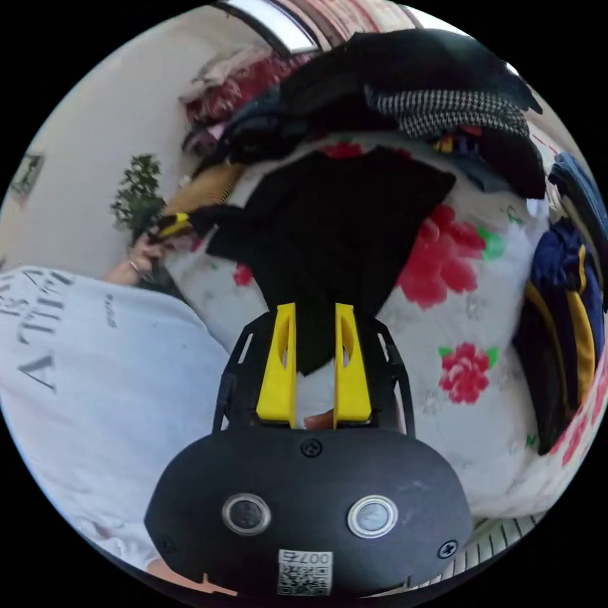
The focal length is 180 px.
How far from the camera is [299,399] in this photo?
245mm

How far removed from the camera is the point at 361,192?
0.292 meters

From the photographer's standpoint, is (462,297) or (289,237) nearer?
(462,297)

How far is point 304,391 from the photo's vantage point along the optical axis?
246 mm

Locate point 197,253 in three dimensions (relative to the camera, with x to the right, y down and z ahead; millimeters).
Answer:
(-342, -187, 507)

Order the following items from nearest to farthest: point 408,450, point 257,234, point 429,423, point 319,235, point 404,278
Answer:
point 408,450 → point 429,423 → point 404,278 → point 319,235 → point 257,234

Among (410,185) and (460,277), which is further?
(410,185)

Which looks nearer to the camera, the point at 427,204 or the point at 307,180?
the point at 427,204

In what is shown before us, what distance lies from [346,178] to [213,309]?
42.1cm

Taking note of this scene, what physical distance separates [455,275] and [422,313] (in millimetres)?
81

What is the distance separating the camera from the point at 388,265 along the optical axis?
0.241 meters

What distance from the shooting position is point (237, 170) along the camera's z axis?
0.535 meters

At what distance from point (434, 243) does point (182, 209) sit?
0.730m

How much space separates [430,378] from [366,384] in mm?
186

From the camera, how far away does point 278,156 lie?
47.3 centimetres

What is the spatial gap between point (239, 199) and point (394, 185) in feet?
1.533

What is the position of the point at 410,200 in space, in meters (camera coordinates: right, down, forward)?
(0.190, -0.193, 0.245)

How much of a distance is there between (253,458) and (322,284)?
0.828 ft

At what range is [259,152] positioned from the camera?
499mm

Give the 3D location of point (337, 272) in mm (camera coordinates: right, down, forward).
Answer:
(55, -59, 268)

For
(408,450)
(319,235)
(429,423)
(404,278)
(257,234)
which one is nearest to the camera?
(408,450)

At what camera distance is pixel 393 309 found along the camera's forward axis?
0.227 m

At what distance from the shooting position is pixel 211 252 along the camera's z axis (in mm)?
446
